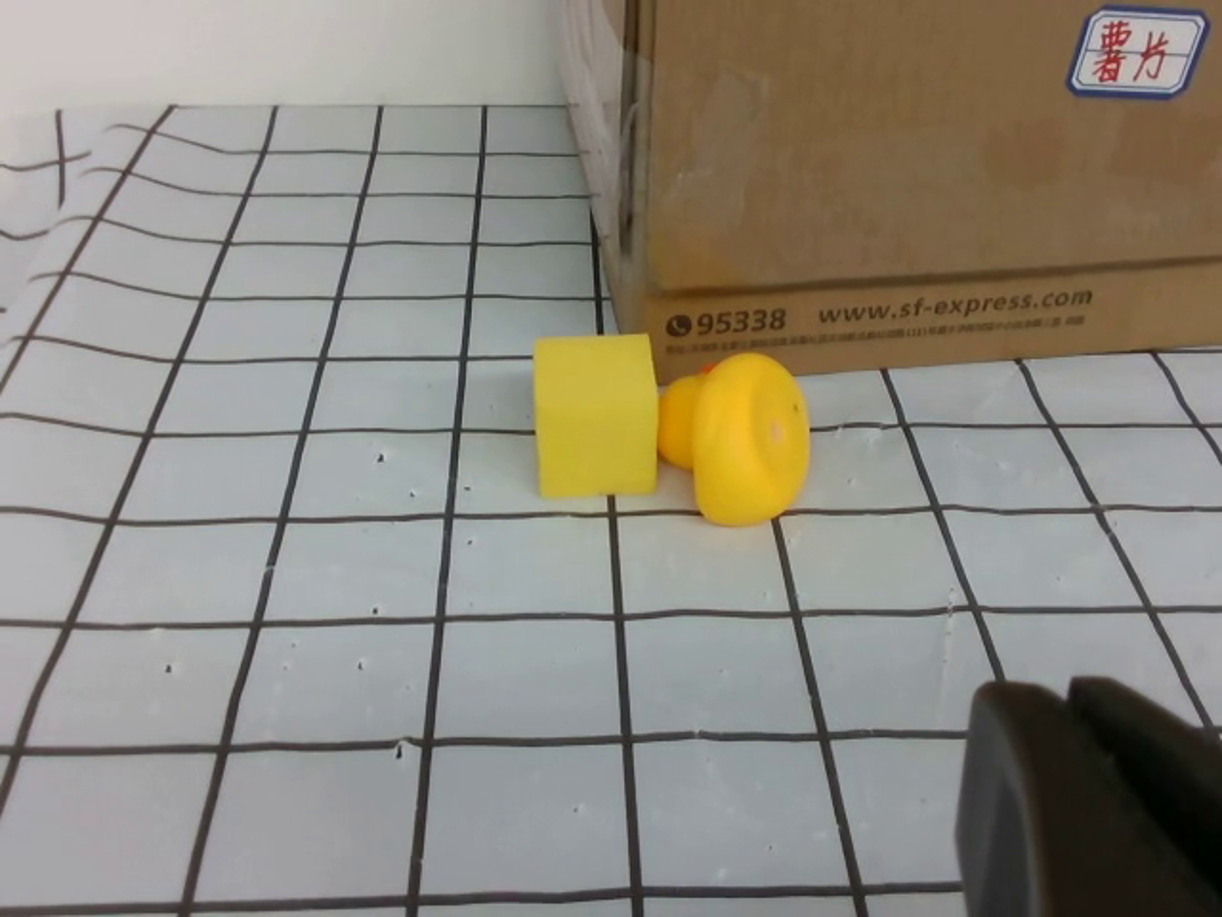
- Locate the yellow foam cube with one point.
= <594, 415>
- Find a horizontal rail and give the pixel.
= no horizontal rail in view
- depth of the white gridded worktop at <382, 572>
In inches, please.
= 12.7
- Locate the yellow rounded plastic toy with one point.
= <747, 438>
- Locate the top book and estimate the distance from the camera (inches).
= not in view
